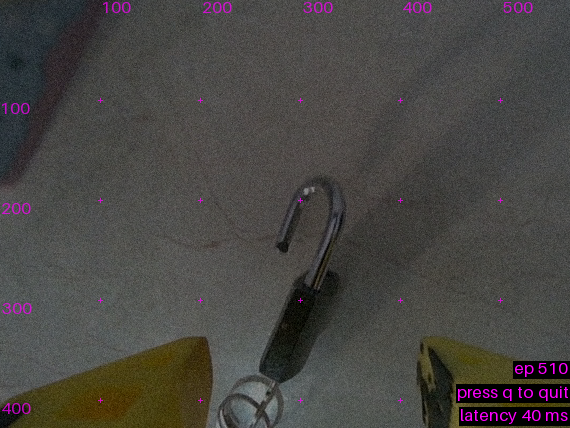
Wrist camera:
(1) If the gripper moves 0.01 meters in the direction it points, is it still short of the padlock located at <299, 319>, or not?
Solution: yes
